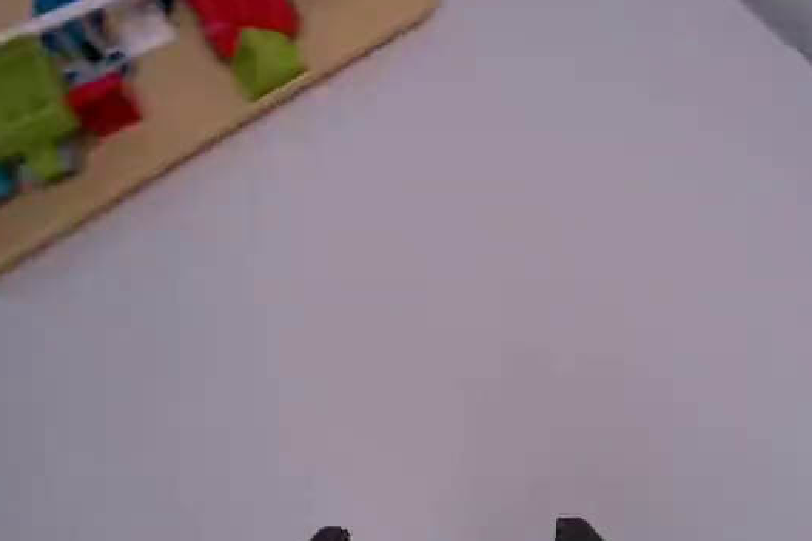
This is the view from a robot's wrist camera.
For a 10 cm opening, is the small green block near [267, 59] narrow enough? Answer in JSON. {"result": true}
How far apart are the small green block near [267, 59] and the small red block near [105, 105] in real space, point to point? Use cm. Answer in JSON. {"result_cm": 10.7}
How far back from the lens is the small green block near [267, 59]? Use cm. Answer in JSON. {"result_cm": 37.4}
